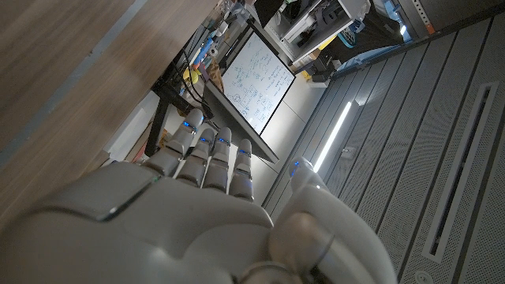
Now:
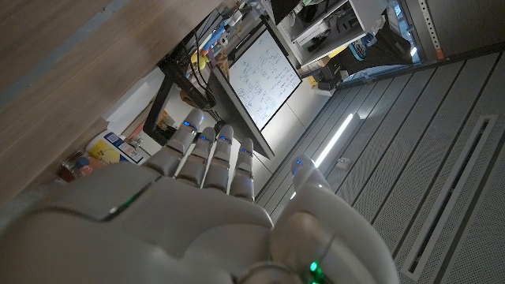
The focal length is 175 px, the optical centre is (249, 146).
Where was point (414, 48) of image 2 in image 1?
[403, 27]
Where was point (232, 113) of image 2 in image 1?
[229, 120]
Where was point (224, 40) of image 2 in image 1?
[213, 51]
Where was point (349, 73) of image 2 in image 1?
[341, 62]
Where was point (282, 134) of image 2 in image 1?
[282, 133]
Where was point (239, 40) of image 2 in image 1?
[228, 47]
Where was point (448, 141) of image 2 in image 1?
[451, 115]
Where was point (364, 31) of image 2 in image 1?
[350, 19]
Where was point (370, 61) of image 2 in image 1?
[361, 47]
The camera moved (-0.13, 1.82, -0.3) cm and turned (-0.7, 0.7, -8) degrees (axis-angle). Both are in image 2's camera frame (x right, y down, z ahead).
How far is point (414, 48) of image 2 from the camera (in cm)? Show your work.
Same point in image 1: (403, 27)
Lens distortion: small, but non-square pixels can throw off triangulation
Depth by eye ≈ 202.6 cm
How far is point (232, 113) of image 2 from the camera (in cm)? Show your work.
Same point in image 1: (229, 120)
Lens distortion: small
With the camera's turn undone = (229, 120) rotated by (0.7, -0.7, 8) degrees = (231, 115)
Disparity in y = 115 - 113 = 2 px, too small to triangulate
Depth by eye ≈ 68.6 cm
